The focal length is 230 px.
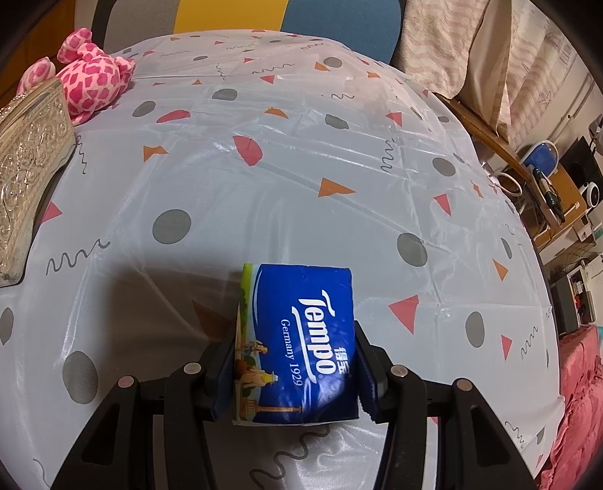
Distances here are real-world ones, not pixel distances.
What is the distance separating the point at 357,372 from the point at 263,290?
54 mm

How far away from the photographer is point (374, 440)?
9.2 cm

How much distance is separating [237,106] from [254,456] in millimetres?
301

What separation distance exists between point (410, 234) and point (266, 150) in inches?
5.63

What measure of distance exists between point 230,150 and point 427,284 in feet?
0.638

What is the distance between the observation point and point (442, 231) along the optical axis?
0.195m

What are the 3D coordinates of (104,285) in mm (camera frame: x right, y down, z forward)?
(-119, 22, 103)

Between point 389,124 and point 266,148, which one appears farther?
point 389,124

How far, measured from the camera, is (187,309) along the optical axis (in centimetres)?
11.2

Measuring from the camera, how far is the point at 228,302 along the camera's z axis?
0.120m

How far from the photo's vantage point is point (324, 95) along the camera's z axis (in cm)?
26.8

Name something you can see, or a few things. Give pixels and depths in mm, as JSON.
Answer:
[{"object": "white patterned tablecloth", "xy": [300, 157], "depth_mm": 196}]

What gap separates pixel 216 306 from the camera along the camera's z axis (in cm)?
11.7

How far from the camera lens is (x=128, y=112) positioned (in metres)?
0.191

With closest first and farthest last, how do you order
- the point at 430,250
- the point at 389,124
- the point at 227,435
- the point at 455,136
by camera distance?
the point at 227,435, the point at 430,250, the point at 389,124, the point at 455,136

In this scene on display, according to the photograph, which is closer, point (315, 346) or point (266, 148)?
point (315, 346)

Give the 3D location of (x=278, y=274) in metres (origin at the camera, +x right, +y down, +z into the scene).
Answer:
(-0.010, 0.013, 0.104)

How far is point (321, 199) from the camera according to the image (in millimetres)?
177
